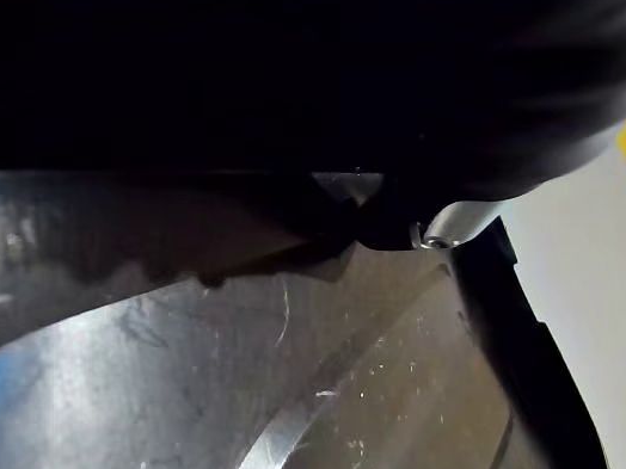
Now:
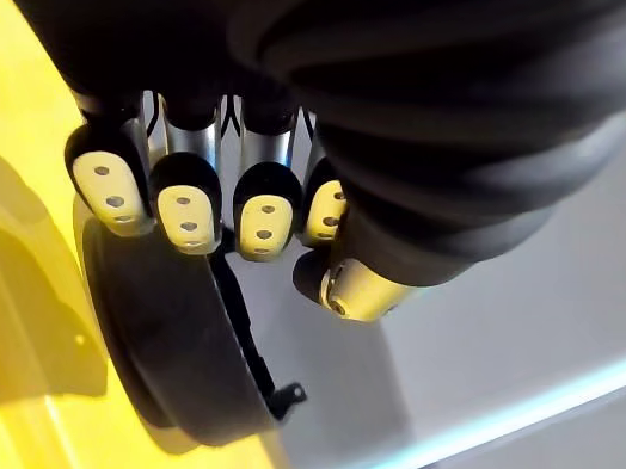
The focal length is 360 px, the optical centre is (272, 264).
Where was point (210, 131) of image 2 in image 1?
moved
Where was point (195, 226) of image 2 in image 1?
moved
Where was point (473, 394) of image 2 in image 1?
out of view
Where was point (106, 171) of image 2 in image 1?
moved
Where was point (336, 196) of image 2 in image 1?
moved
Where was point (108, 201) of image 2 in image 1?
moved
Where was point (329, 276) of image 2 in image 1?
on the gripper
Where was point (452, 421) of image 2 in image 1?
out of view
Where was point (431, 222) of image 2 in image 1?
on the gripper
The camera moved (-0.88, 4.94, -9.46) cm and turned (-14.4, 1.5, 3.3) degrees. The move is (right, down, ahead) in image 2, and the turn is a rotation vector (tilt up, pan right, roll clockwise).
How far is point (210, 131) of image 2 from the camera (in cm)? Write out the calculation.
Match in image 1: it moved, so can't triangulate
Depth by eye ≈ 11.7 cm
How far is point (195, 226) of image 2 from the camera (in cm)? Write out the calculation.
Match in image 1: it moved, so can't triangulate
Depth by eye ≈ 10.7 cm
